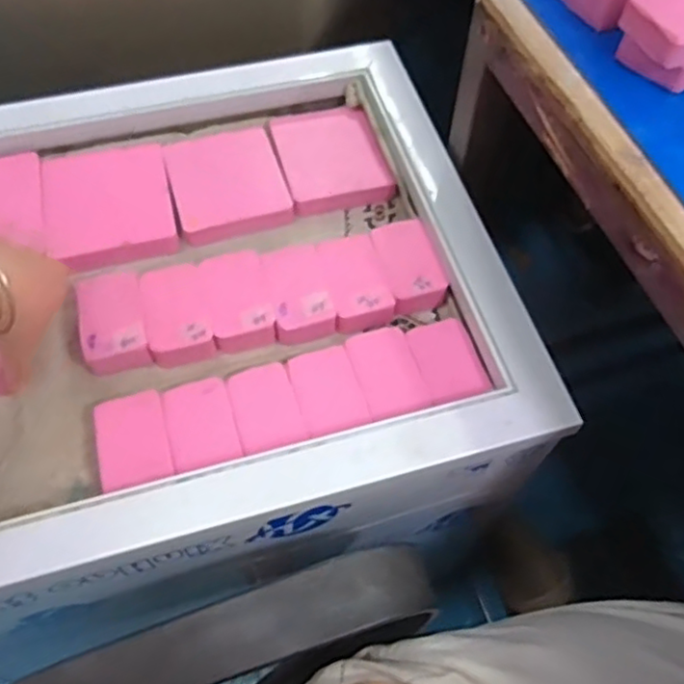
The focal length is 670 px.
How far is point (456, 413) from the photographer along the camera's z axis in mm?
449

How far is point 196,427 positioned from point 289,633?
5.86 inches

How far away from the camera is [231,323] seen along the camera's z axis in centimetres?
49.7

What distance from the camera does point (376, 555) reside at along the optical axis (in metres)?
0.412

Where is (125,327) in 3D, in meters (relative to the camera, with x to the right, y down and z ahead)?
(-0.157, -0.011, 0.486)

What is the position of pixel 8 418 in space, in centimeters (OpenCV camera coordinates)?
(-23.5, 5.4, 47.3)

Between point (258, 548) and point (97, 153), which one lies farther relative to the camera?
point (97, 153)

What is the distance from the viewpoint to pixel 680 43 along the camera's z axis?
34.7cm

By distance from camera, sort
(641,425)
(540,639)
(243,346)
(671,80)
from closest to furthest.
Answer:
(671,80) < (540,639) < (243,346) < (641,425)

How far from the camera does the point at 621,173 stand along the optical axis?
0.352 meters

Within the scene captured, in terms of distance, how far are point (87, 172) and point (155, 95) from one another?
94mm

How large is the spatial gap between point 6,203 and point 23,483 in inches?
9.36

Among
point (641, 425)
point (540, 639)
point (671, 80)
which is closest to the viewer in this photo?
point (671, 80)

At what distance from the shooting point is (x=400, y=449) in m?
0.434

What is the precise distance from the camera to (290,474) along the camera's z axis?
0.424 meters

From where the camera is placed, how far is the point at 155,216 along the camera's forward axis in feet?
1.793

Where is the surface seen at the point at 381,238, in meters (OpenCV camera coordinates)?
(0.031, -0.083, 0.540)

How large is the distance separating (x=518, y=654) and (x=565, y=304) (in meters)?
0.778

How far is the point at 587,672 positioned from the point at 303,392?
255mm

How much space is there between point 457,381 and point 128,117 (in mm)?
372

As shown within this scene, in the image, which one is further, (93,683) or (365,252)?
(365,252)

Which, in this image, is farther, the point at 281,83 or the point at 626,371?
the point at 626,371

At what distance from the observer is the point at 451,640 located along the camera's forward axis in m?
0.458
